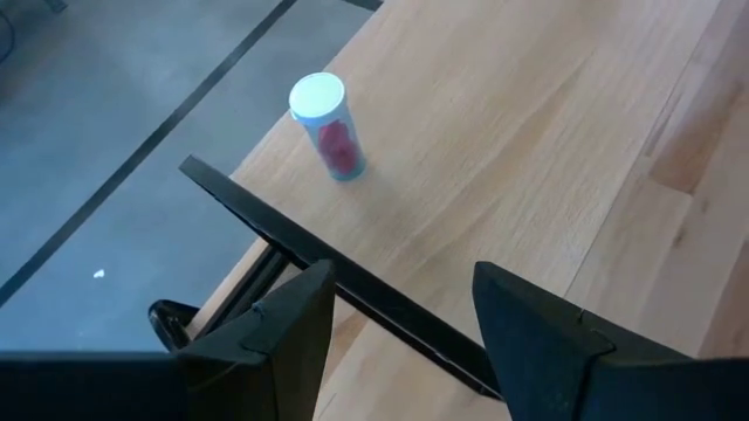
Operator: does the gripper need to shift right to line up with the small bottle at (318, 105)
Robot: no
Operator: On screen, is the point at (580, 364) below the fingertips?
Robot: Yes.
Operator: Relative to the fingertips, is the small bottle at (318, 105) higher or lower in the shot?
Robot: Higher.
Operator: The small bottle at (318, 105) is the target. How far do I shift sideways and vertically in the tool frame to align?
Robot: Left by 3.6 cm and up by 4.3 cm.
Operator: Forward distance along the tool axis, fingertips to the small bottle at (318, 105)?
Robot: Approx. 7.7 cm.
